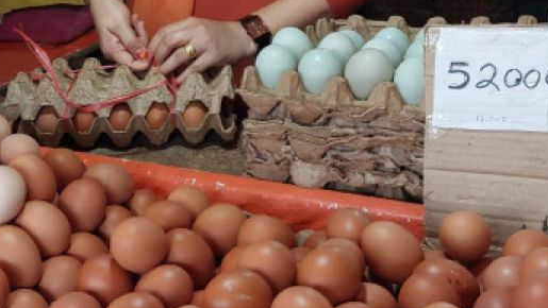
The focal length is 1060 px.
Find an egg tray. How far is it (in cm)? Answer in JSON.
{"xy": [113, 88], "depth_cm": 136.9}
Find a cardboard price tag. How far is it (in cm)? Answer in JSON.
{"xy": [507, 127], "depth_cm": 98.0}
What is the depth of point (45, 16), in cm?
271.4
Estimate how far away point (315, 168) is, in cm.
115.5
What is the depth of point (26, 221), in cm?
104.3
